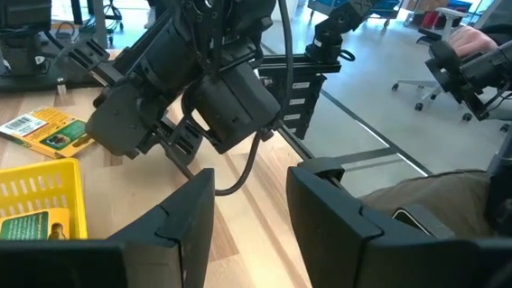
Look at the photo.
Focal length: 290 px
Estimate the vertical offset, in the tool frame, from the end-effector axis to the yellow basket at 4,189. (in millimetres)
80 mm down
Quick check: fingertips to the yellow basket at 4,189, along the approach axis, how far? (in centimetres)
approx. 12.3 cm
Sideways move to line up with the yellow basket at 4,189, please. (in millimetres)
207 mm to the left
